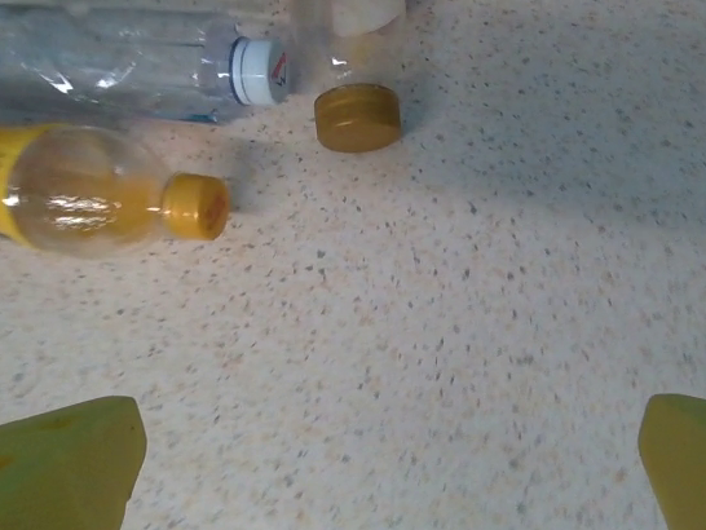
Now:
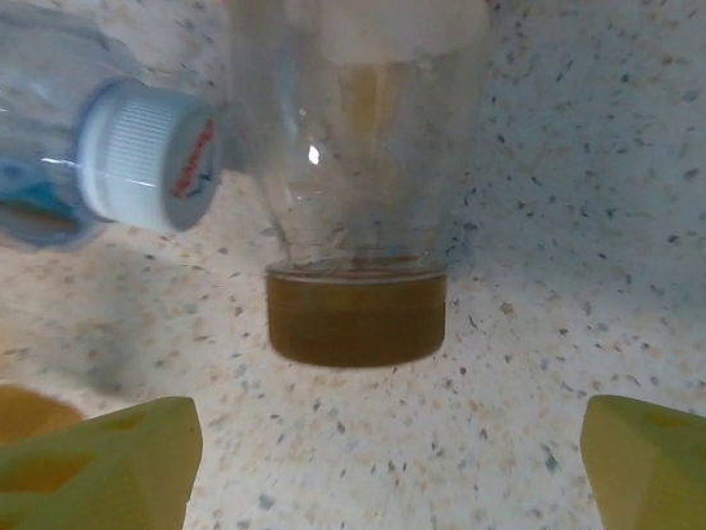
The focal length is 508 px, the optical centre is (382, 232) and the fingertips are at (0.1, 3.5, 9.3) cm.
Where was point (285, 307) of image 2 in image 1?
[325, 107]
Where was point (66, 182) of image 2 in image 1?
[227, 84]
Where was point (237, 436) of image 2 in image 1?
[303, 221]
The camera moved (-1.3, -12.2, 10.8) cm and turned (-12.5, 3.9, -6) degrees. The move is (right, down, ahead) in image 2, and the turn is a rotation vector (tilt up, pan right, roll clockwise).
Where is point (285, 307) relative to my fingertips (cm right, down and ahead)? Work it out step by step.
Match in image 1: (325, 107)
Lens distortion: small
Corrected for the turn = (325, 107) rotated by (12.5, -3.9, 6) degrees = (304, -29)
Disparity in y = -29 - 307 = -336 px
Pixels from centre = -29 - 232 = -261 px
Depth = (focal length · move down - pixels from centre · move ahead) / disparity = (508 · (-12.2) - (-261) · 10.8) / (-336) = (-6197.6 - (-2818.8)) / (-336) = -3378.8 / (-336) = 10.1 cm
Right of the camera = (x - centre x) · depth / focal length = (285 - 382) · 10.1 / 508 = -1.9 cm
Down from the camera = (y - centre y) · depth / focal length = (307 - 232) · 10.1 / 508 = 1.5 cm
Offset = (right, down, depth) - fingertips = (-1.9, 1.5, 10.1) - (0.1, 3.5, 9.3) = (-2.0, -2.0, 0.8) cm
If I closed now, would that point be between the fingertips? no
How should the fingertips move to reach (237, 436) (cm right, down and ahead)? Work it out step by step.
Match in image 1: (303, 221)
Lens distortion: small
Corrected for the turn = (303, 221) rotated by (12.5, -3.9, 6) degrees = (272, 96)
Disparity in y = 96 - 436 = -340 px
Pixels from centre = 96 - 232 = -136 px
Depth = (focal length · move down - pixels from centre · move ahead) / disparity = (508 · (-12.2) - (-136) · 10.8) / (-340) = (-6197.6 - (-1468.8)) / (-340) = -4728.8 / (-340) = 13.9 cm
Right of the camera = (x - centre x) · depth / focal length = (237 - 382) · 13.9 / 508 = -4.0 cm
Down from the camera = (y - centre y) · depth / focal length = (436 - 232) · 13.9 / 508 = 5.6 cm
Offset = (right, down, depth) - fingertips = (-4.0, 5.6, 13.9) - (0.1, 3.5, 9.3) = (-4.1, 2.1, 4.6) cm
If I closed now, would that point be between the fingertips? no
